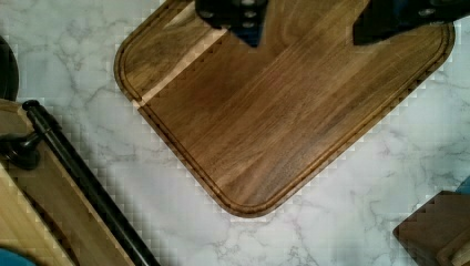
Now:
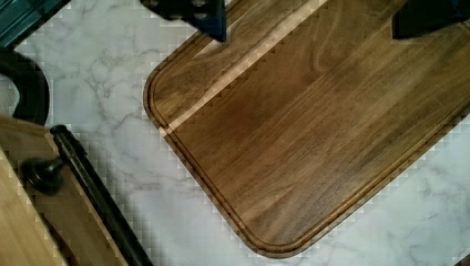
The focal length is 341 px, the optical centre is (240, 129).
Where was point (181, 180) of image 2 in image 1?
[157, 150]
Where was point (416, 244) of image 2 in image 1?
[374, 200]
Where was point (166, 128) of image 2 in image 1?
[139, 100]
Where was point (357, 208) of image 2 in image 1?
[319, 172]
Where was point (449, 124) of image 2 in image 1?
[406, 90]
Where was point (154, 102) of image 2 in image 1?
[126, 75]
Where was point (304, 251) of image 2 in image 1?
[275, 209]
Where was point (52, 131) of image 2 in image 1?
[24, 106]
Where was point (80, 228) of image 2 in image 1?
[60, 200]
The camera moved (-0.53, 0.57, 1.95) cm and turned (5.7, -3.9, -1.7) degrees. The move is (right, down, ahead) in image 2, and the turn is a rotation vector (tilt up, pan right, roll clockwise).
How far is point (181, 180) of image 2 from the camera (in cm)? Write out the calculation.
Match in image 1: (157, 150)
Lens distortion: small
Corrected for the turn = (157, 150) rotated by (-5.7, 3.9, 1.7) degrees = (179, 182)
Shift in x = 179 - 181 = -2 px, too small to triangulate
Estimated depth ≈ 46.0 cm
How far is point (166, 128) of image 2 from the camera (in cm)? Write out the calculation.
Match in image 1: (139, 100)
Lens distortion: small
Corrected for the turn = (139, 100) rotated by (-5.7, 3.9, 1.7) degrees = (165, 132)
Shift in y = 132 - 128 = 4 px, too small to triangulate
Estimated depth ≈ 46.5 cm
